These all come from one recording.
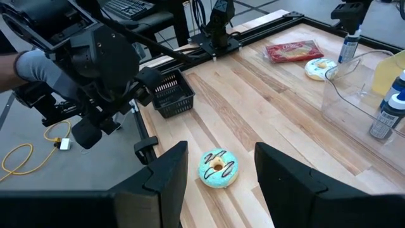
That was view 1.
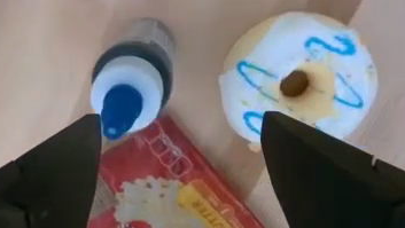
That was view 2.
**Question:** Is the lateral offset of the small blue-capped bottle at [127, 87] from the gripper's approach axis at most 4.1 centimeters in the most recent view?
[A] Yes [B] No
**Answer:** [A] Yes

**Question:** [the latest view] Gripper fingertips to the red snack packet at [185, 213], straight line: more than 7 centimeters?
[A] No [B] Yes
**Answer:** [B] Yes

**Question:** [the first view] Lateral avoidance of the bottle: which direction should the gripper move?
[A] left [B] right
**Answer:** [A] left

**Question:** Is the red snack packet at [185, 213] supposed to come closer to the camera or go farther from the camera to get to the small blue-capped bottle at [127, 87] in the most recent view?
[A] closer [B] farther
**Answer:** [A] closer

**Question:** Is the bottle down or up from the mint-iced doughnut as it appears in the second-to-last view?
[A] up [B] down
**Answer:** [A] up

